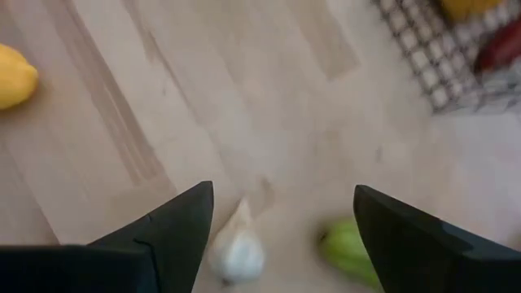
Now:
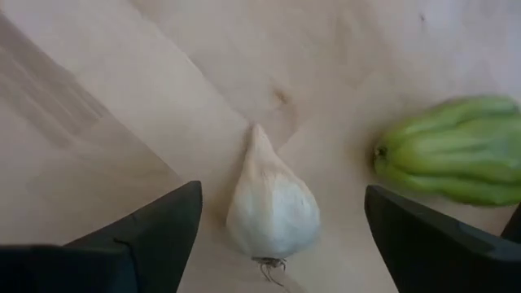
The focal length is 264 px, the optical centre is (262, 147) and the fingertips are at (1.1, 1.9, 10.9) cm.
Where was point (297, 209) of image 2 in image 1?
[247, 253]
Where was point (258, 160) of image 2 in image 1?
[238, 219]
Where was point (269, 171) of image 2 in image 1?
[240, 226]
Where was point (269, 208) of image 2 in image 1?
[231, 247]
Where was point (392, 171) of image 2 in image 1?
[327, 252]
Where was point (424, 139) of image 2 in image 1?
[351, 236]
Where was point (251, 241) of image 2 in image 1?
[218, 265]
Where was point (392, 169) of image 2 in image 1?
[330, 251]
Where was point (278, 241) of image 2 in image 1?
[230, 269]
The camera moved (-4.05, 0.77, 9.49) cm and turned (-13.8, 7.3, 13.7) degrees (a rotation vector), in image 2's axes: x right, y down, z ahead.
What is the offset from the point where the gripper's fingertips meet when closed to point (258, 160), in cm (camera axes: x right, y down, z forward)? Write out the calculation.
Same point in image 1: (238, 219)
Lens distortion: small
Corrected for the turn = (238, 219) rotated by (13.8, -7.3, -13.7) degrees = (215, 162)
Parallax in x = 215 - 258 = -43 px
Pixels from centre = 215 - 262 = -47 px
Depth = (focal length × move right - pixels from centre × move ahead) / parallax = (264 × (-4.05) - (-47) × 9.49) / (-43) = (-1069.2 - (-446.03)) / (-43) = -623.17 / (-43) = 14.5 cm
Right of the camera = (x - centre x) × depth / focal length = (258 - 262) × 14.5 / 264 = -0.2 cm
Down from the camera = (y - centre y) × depth / focal length = (160 - 147) × 14.5 / 264 = 0.7 cm
From the fingertips = (right, down, depth) - fingertips = (-0.2, 0.7, 14.5) - (1.1, 1.9, 10.9) = (-1.3, -1.2, 3.6) cm
Between the fingers? no
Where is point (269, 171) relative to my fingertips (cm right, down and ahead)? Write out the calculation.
Same point in image 1: (240, 226)
Lens distortion: small
Corrected for the turn = (240, 226) rotated by (13.8, -7.3, -13.7) degrees = (219, 168)
Parallax in x = 219 - 269 = -50 px
Pixels from centre = 219 - 262 = -43 px
Depth = (focal length × move right - pixels from centre × move ahead) / parallax = (264 × (-4.05) - (-43) × 9.49) / (-50) = (-1069.2 - (-408.07)) / (-50) = -661.13 / (-50) = 13.2 cm
Right of the camera = (x - centre x) × depth / focal length = (269 - 262) × 13.2 / 264 = 0.3 cm
Down from the camera = (y - centre y) × depth / focal length = (171 - 147) × 13.2 / 264 = 1.2 cm
From the fingertips = (right, down, depth) - fingertips = (0.3, 1.2, 13.2) - (1.1, 1.9, 10.9) = (-0.8, -0.7, 2.3) cm
Between the fingers? no
